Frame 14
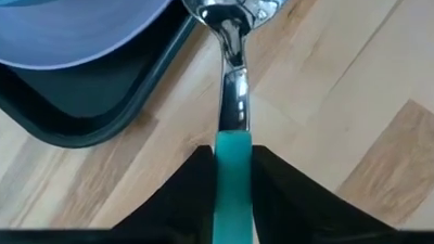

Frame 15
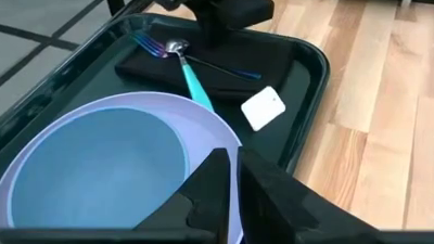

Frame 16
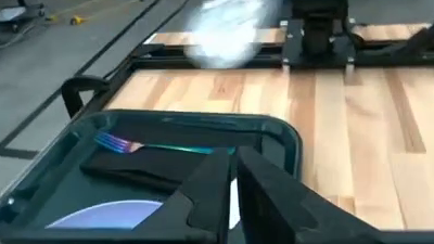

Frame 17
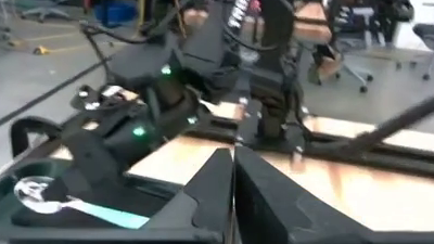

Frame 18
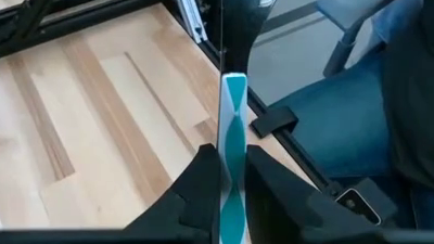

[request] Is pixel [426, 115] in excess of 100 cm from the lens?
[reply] no
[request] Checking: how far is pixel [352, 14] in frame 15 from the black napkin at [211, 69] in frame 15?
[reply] Pixel [352, 14] in frame 15 and the black napkin at [211, 69] in frame 15 sit about 25.1 cm from each other.
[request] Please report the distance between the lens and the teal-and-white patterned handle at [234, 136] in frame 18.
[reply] Judging by eye, the teal-and-white patterned handle at [234, 136] in frame 18 is 9.6 cm from the camera.
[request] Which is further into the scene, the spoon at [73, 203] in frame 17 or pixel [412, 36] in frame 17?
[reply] Of the spoon at [73, 203] in frame 17 and pixel [412, 36] in frame 17, the one sitting further away is pixel [412, 36] in frame 17.
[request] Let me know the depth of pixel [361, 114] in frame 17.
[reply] The estimated depth of pixel [361, 114] in frame 17 from the camera is 293.9 cm.
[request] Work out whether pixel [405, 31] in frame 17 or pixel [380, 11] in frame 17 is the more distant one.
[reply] Measured from the camera, the farther of pixel [405, 31] in frame 17 and pixel [380, 11] in frame 17 is pixel [405, 31] in frame 17.
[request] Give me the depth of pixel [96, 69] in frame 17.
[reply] Measured from the camera, pixel [96, 69] in frame 17 is 339.6 cm away.
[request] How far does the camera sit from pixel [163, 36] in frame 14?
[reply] Relative to the camera, pixel [163, 36] in frame 14 sits at a depth of 25.6 cm.
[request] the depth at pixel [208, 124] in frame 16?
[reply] The range from the camera to pixel [208, 124] in frame 16 is 51.9 cm.
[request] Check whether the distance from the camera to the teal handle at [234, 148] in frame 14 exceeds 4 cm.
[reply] yes
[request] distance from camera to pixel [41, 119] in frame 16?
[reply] From the lens, pixel [41, 119] in frame 16 is about 221.1 cm away.
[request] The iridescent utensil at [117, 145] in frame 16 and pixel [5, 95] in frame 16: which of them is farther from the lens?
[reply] Depth comparison of the iridescent utensil at [117, 145] in frame 16 and pixel [5, 95] in frame 16: the farther is pixel [5, 95] in frame 16.
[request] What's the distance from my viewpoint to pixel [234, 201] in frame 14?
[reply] Seen from the camera, pixel [234, 201] in frame 14 lies at a depth of 9.7 cm.
